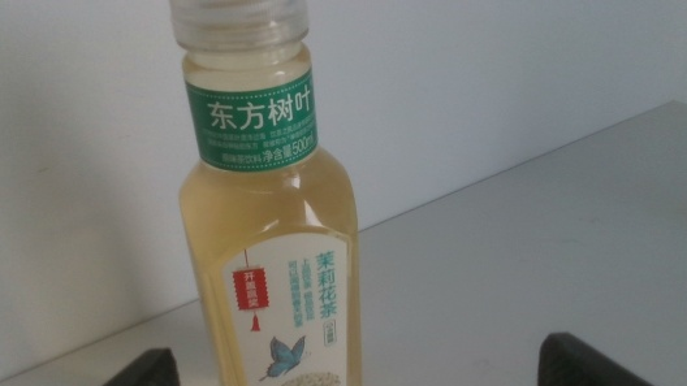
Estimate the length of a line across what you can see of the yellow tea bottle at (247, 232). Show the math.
Actual span ≈ 6.2 cm
Edges: (187, 236), (357, 226)
Span in the image = √((357 − 187)² + (236 − 226)²) = 170 px
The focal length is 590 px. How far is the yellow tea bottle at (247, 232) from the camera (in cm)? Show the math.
Distance from the camera = focal length × actual span / span in the image = 590 × 6.2 / 170 = 21.5 cm
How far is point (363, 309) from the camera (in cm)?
36.5
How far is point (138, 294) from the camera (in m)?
0.342
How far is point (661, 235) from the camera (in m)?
0.420
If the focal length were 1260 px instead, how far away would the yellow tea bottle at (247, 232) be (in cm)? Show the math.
Distance from the camera = focal length × actual span / span in the image = 1260 × 6.2 / 170 = 46.0 cm
